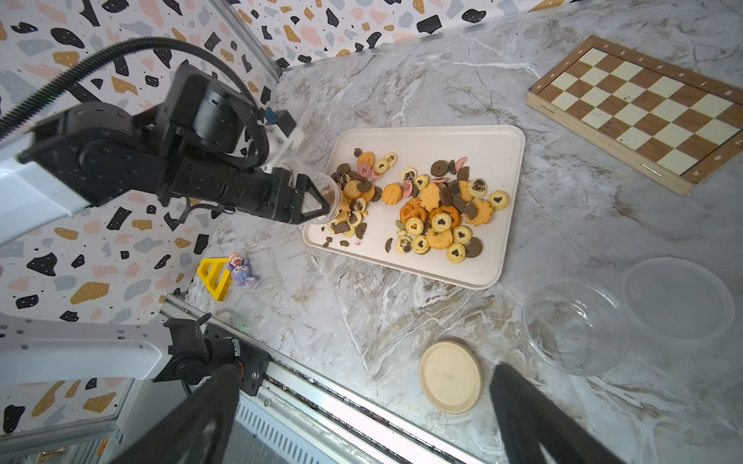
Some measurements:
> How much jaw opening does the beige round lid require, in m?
Around 0.082 m
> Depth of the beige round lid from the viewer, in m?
Around 0.350 m
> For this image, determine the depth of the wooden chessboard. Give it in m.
Around 0.336 m
